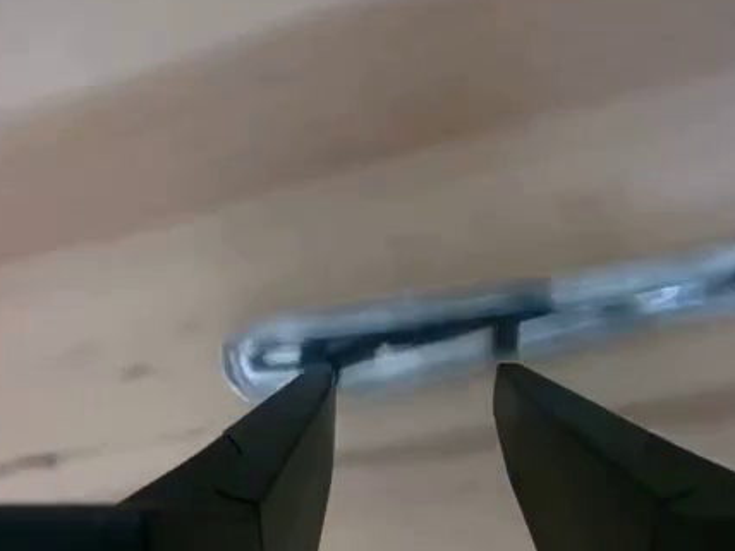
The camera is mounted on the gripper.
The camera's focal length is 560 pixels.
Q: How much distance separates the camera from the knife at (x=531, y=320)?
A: ~10.9 cm
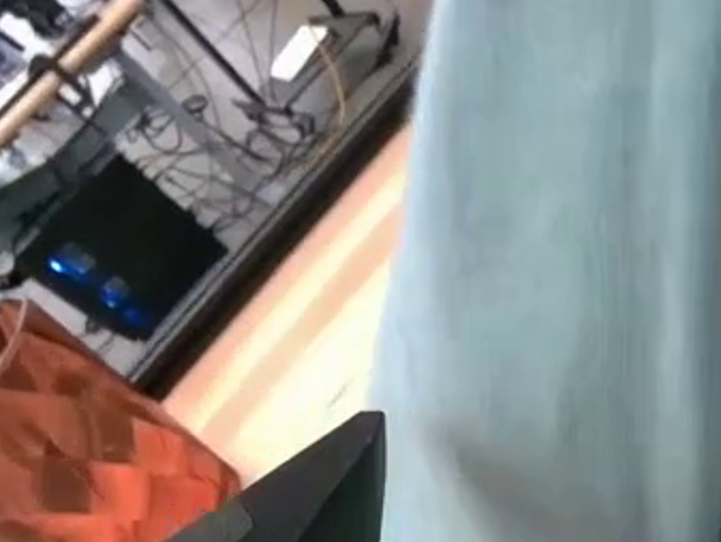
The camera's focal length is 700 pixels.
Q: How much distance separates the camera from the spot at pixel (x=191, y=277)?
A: ~258.8 cm
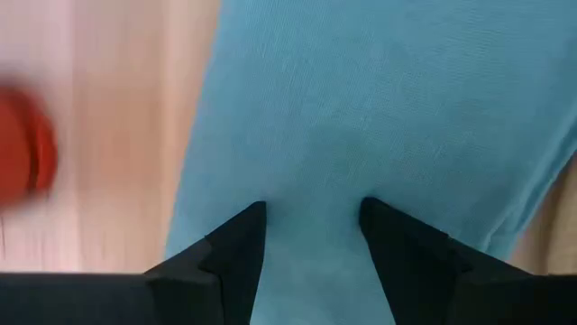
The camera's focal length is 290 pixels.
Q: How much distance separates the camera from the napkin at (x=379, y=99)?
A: ~9.8 cm
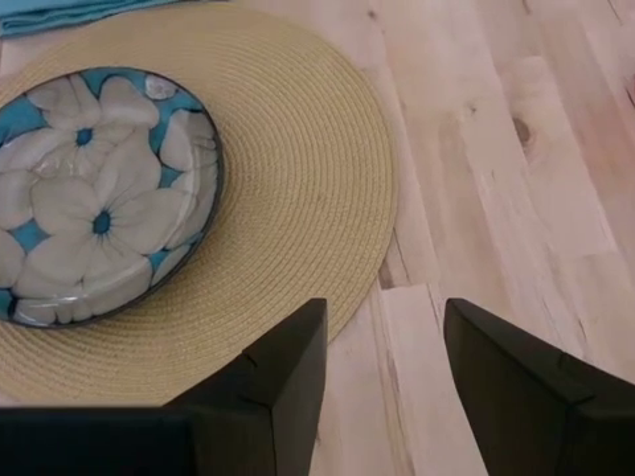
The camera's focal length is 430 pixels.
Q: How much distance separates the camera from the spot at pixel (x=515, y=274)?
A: ~29.8 cm
